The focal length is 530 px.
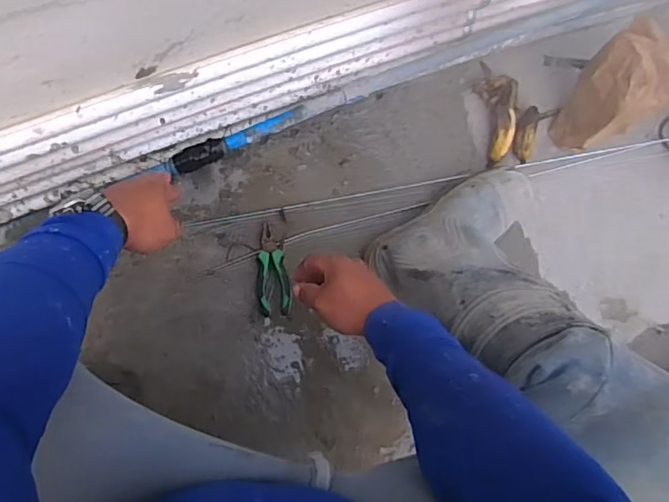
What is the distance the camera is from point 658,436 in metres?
0.49

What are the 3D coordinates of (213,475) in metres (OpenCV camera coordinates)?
(-0.101, 0.185, 0.419)

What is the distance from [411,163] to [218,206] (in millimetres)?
342

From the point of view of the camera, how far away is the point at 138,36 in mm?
558

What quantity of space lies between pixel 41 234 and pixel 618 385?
538mm

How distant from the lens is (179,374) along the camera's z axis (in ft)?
2.77

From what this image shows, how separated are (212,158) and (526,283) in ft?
1.51

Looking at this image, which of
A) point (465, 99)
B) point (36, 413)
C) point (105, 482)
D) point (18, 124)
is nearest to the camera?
point (36, 413)

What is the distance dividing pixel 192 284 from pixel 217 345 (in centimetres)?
10.9

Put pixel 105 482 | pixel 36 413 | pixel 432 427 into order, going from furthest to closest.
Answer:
pixel 432 427
pixel 105 482
pixel 36 413

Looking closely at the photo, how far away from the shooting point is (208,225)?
882mm

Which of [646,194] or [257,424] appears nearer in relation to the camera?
[257,424]

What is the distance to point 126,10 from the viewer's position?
0.51m

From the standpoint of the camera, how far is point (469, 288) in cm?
69.9

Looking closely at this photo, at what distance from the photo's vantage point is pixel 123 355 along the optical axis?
0.83 metres

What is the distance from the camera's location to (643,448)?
1.592 ft

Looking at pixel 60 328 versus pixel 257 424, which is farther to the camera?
pixel 257 424

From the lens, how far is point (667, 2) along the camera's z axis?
1057mm

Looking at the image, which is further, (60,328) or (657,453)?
(657,453)

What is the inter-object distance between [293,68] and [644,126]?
657 mm

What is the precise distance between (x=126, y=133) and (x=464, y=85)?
0.60 metres

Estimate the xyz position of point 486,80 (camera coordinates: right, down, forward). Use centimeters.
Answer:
(25.5, -29.4, 98.6)

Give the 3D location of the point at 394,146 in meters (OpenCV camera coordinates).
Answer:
(0.096, -0.179, 0.961)
